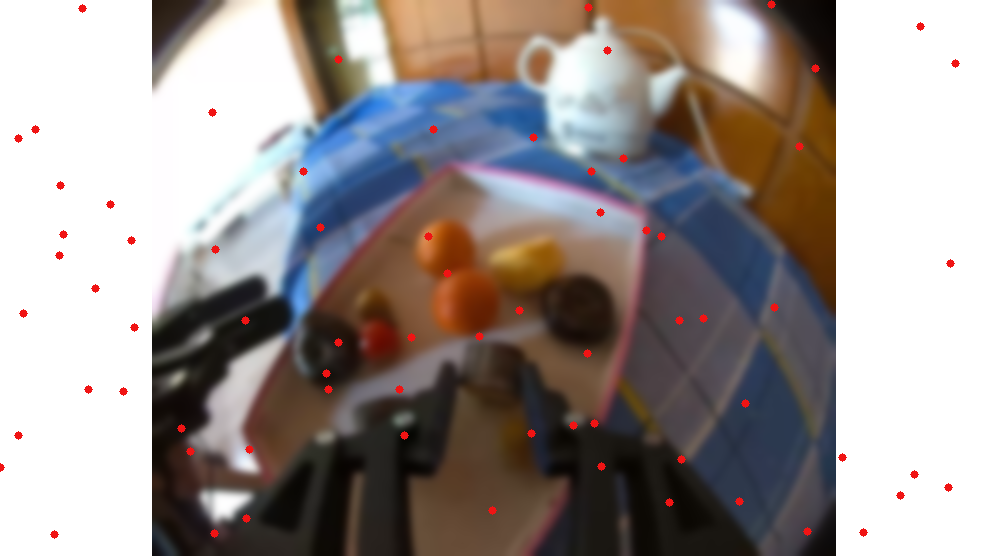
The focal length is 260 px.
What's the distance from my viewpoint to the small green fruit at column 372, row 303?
0.162 meters

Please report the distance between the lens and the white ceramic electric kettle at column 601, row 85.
0.198 meters

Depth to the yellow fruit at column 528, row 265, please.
0.153 meters

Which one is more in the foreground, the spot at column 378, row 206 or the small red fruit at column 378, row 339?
the small red fruit at column 378, row 339

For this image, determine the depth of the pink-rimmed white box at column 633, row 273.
0.152 meters

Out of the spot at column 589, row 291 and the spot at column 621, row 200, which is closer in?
the spot at column 589, row 291

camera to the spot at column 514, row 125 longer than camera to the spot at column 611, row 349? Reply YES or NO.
YES

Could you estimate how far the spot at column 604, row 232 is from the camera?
0.200 meters

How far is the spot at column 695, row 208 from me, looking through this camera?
0.215 meters

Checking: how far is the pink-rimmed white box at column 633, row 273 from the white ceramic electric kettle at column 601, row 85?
0.226 meters

